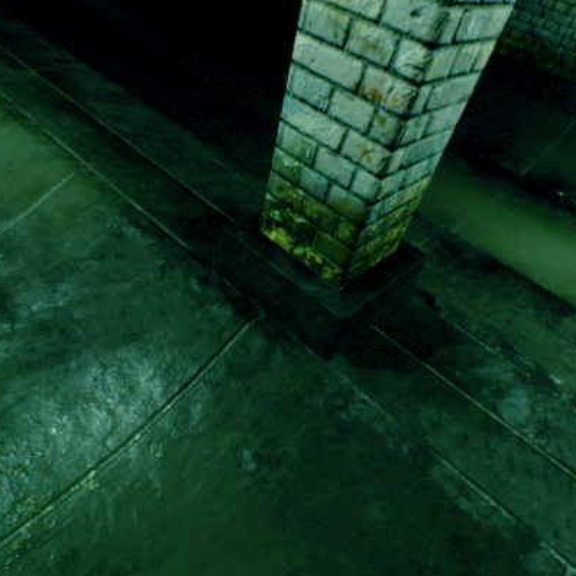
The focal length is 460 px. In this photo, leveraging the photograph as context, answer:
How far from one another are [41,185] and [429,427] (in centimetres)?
209

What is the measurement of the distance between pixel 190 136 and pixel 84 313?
140 cm

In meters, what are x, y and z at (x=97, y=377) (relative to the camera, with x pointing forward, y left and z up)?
(1.76, 0.73, -0.34)

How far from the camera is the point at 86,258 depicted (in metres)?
2.05

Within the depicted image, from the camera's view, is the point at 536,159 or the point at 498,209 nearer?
the point at 498,209

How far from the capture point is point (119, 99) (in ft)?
9.84

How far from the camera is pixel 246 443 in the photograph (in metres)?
1.60

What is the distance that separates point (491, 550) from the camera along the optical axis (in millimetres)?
1365

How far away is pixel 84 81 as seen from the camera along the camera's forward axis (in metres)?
3.08

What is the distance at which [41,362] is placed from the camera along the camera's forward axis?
5.89ft

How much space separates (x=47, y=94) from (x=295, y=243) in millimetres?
2136

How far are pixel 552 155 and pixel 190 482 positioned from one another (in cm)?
488

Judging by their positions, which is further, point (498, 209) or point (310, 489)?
point (498, 209)

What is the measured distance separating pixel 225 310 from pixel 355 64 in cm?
100

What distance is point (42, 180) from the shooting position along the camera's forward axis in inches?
90.3

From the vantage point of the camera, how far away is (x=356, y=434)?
5.11 feet

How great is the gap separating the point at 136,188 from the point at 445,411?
1.73m

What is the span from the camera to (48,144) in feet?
7.96

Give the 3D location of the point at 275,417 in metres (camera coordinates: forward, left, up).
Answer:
(1.62, 0.04, -0.45)

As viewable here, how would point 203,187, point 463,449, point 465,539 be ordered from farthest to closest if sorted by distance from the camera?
point 203,187 > point 463,449 > point 465,539

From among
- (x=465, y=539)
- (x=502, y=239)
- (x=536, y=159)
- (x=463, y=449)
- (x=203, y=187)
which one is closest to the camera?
(x=465, y=539)

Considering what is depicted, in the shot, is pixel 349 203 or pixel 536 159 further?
pixel 536 159

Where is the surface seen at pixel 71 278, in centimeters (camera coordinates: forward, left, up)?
(200, 94, 4)
